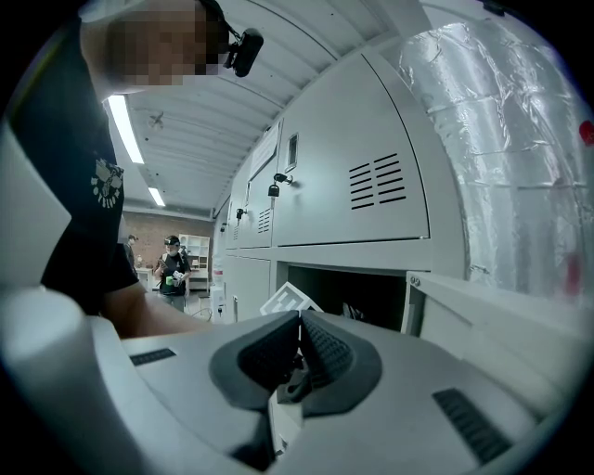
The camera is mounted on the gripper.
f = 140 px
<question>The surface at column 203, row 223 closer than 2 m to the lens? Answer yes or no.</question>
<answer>no</answer>
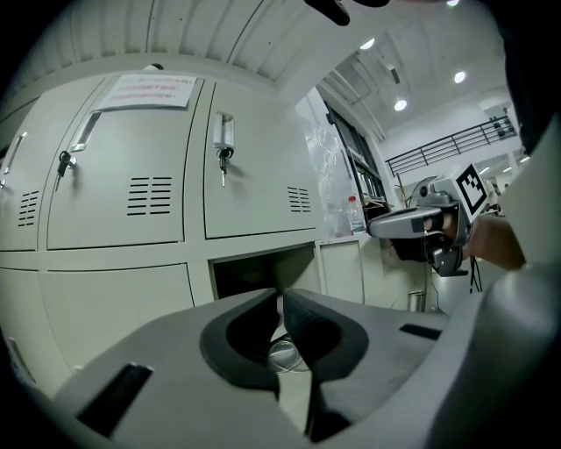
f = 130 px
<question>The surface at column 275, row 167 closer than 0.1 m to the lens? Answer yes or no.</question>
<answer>no</answer>
